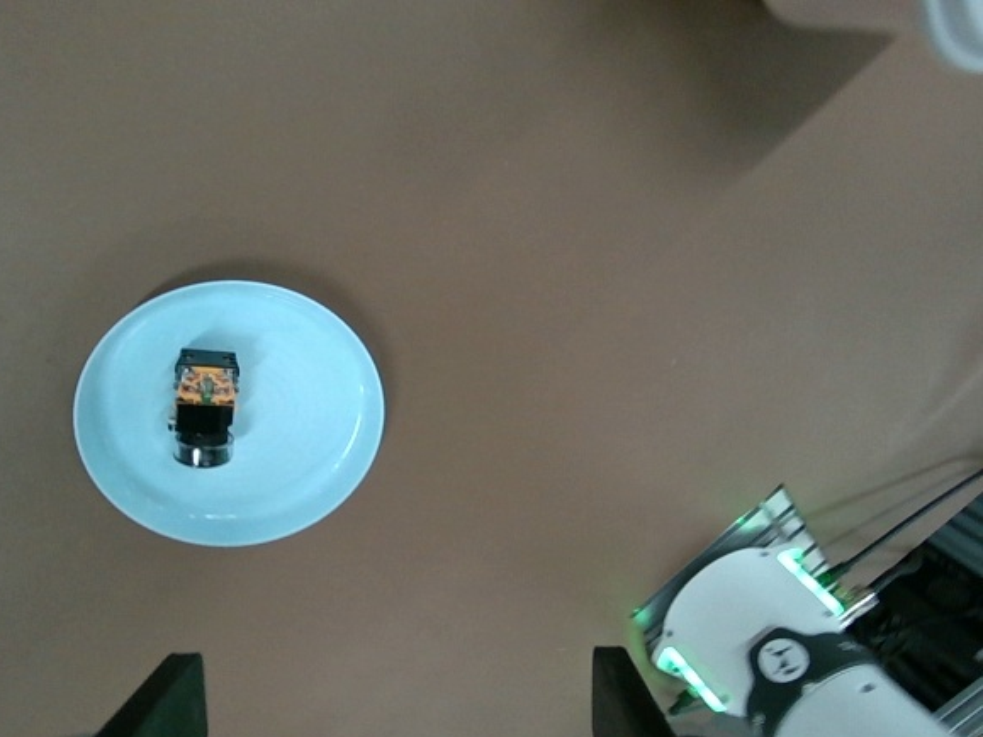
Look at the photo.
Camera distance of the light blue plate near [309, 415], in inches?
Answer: about 17.3 inches
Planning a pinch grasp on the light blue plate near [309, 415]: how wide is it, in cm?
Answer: about 18.4 centimetres
